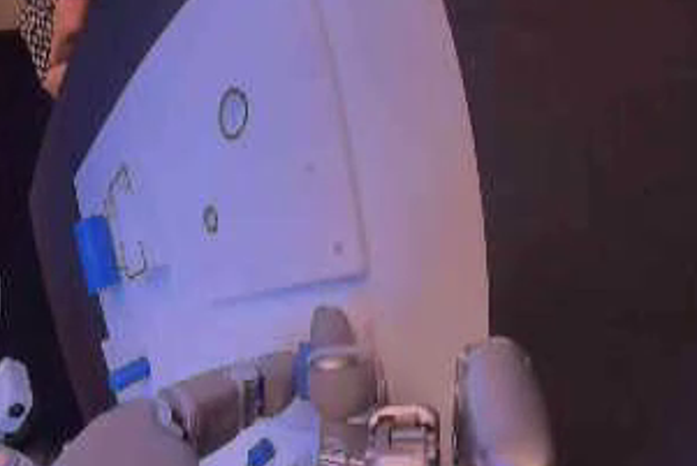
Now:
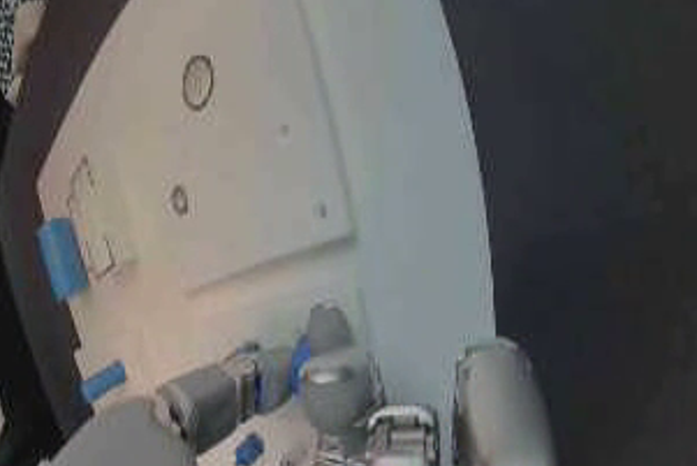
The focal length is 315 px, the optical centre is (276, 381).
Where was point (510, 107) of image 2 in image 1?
[514, 161]
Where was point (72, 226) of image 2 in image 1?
[109, 226]
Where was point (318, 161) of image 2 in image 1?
[337, 199]
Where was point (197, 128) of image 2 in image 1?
[231, 155]
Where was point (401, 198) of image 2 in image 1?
[409, 239]
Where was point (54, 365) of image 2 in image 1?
[82, 353]
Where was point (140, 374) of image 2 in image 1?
[162, 371]
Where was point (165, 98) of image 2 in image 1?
[202, 124]
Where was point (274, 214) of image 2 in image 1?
[295, 243]
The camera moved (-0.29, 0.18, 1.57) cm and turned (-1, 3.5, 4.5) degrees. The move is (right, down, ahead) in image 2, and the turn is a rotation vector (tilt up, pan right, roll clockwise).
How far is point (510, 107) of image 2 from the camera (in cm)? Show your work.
Same point in image 1: (514, 161)
Lens distortion: too large to triangulate
Estimated depth ≈ 7.4 cm
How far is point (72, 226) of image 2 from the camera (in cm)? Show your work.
Same point in image 1: (109, 226)
Lens distortion: too large to triangulate
Estimated depth ≈ 23.3 cm
